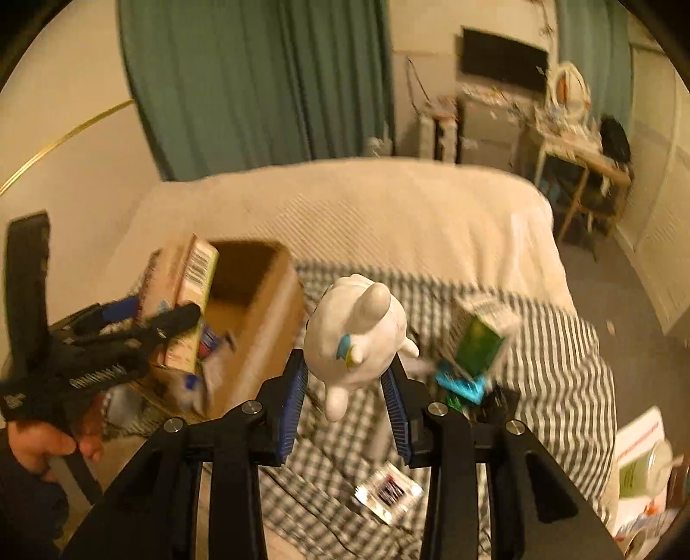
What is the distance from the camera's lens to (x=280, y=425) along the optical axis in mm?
73

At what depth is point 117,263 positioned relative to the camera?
59.1 centimetres

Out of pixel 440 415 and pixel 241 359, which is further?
pixel 241 359

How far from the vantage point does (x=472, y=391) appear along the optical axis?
298 millimetres

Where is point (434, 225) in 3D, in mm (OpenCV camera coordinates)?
(183, -127, 500)

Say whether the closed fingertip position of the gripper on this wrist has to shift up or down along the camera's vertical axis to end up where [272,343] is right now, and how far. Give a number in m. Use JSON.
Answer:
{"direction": "down", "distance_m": 0.032}

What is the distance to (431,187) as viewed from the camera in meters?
0.550

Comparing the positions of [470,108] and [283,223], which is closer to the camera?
[283,223]

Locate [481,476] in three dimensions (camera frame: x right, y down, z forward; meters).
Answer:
(0.171, 0.232, 0.234)

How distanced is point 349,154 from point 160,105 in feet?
5.952

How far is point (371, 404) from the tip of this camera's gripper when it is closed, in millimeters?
241

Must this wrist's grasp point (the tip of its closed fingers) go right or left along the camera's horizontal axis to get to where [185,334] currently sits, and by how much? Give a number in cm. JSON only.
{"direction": "left", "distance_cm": 11.7}

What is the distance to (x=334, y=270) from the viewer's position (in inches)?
18.90

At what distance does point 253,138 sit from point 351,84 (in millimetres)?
976

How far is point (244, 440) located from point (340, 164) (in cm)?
70.2

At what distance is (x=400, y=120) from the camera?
1867 mm

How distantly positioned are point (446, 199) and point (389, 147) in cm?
175.5

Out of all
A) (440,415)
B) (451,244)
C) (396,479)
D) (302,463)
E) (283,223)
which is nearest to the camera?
(440,415)

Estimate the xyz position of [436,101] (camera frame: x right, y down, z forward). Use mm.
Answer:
(715, -1448, 1574)

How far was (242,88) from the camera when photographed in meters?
1.316

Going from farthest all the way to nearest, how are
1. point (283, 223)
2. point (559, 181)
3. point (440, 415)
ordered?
point (559, 181), point (283, 223), point (440, 415)

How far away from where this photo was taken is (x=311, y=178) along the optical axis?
630mm

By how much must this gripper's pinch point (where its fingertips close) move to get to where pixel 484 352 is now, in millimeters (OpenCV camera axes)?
(169, 40, 152)

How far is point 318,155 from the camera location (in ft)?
7.794

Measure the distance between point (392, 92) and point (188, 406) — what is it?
7.625 feet

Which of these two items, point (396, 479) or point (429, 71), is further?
point (429, 71)

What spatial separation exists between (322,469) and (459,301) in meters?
0.277
